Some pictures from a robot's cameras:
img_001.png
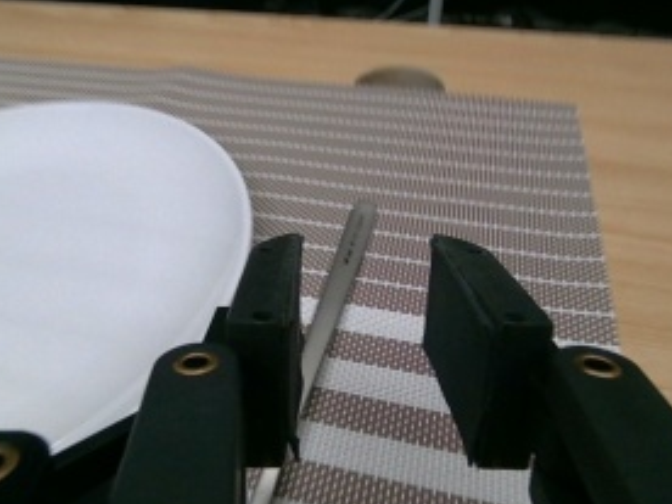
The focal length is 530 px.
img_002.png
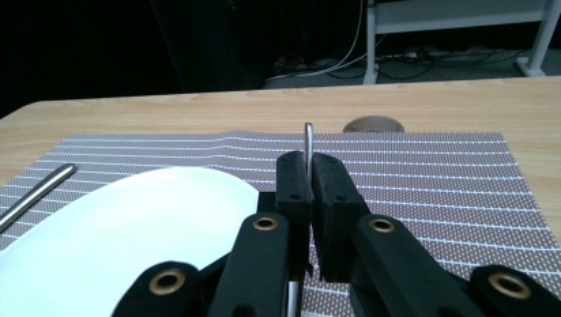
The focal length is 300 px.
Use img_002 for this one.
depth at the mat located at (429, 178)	19.7 cm
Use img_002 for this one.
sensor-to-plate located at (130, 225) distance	21.1 cm
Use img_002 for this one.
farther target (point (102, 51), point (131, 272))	Point (102, 51)
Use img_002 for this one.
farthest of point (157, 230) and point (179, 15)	Point (179, 15)
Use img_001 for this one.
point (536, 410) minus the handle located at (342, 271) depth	-11.9 cm
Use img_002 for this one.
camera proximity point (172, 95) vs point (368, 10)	Point (172, 95)
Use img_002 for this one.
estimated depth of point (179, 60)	135.7 cm
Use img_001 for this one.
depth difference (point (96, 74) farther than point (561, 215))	9.9 cm
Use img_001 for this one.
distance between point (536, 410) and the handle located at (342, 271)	12.3 cm
